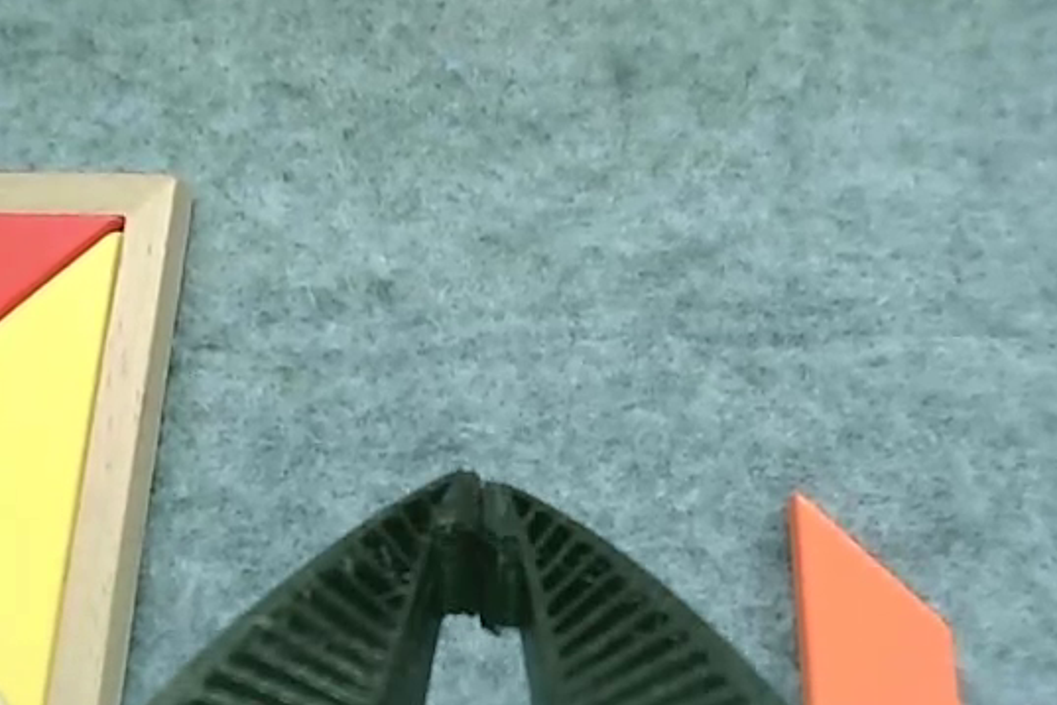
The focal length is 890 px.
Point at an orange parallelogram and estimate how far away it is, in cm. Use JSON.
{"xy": [872, 666], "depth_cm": 15.4}
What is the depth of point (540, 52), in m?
0.20
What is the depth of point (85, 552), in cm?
16.3
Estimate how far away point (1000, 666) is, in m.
0.16
